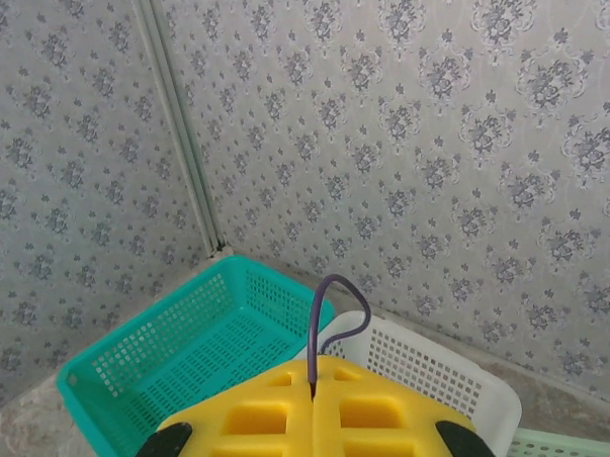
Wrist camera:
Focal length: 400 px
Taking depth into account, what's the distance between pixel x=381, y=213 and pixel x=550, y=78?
30.3 cm.
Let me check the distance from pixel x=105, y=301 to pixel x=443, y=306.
66.6 cm.
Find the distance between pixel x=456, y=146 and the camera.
51.4 cm.
